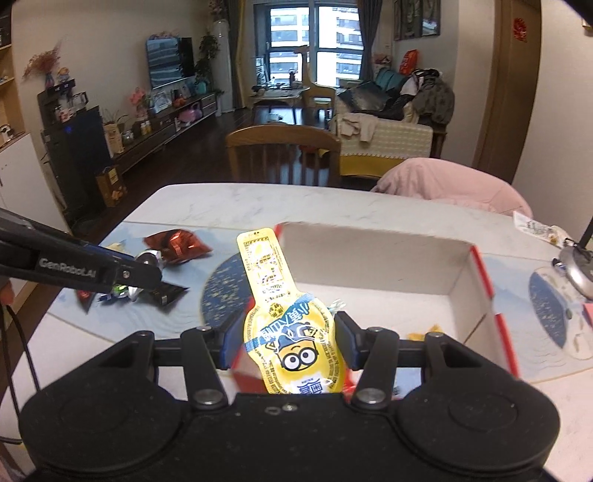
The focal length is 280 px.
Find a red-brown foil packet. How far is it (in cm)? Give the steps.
Pixel: (178, 245)
Opposite edges: (173, 229), (182, 262)
Apparent span = sqrt((182 - 173)^2 + (262 - 229)^2) = 34 px
True span: about 5.5 cm
Depth = focal length * true span / apparent span = 280 * 5.5 / 34 = 45.3 cm
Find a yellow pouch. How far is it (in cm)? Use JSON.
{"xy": [289, 332], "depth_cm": 14.1}
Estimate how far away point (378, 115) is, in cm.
173.2
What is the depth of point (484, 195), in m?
0.642
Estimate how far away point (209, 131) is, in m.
3.482
